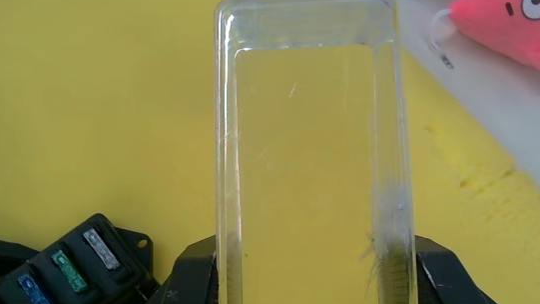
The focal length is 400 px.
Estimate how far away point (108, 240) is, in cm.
17.1
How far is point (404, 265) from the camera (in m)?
0.083
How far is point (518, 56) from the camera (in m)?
0.295
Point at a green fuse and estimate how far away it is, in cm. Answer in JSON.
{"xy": [74, 279], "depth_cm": 16.0}
